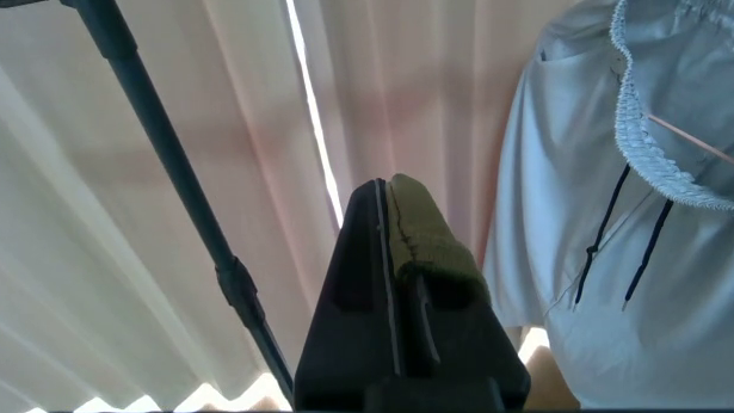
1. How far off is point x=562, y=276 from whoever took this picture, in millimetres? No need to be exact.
About 524 millimetres.
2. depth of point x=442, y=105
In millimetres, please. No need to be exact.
About 598 millimetres.
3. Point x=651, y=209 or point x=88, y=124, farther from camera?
Point x=88, y=124.
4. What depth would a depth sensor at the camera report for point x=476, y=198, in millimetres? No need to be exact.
About 727 millimetres.
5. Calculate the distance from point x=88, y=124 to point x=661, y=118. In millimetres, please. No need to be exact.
About 705 millimetres.
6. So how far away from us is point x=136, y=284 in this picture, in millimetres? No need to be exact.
About 783 millimetres.
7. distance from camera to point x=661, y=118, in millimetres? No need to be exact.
About 381 millimetres.
